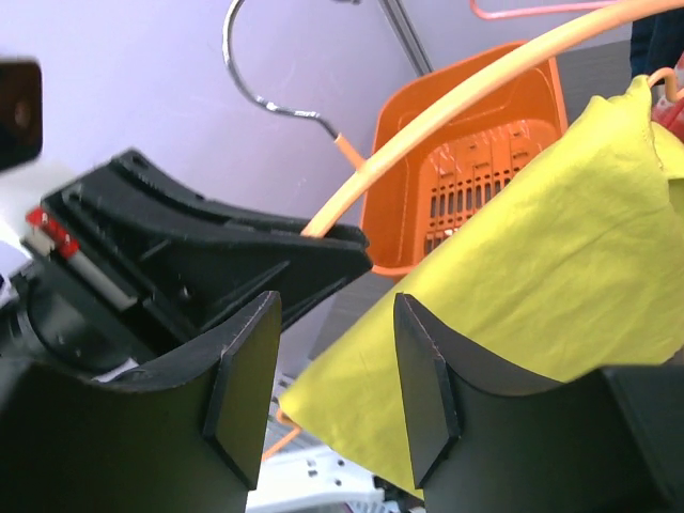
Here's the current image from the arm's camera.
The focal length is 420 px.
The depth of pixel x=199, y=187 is 60.0cm.
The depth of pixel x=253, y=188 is 67.1cm.
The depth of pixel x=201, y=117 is 58.7cm.
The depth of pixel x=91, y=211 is 15.5cm.
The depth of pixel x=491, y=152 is 74.7cm.
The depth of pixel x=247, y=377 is 10.3cm.
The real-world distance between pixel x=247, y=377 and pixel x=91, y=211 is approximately 9.9cm.
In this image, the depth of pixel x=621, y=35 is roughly 72.9cm.
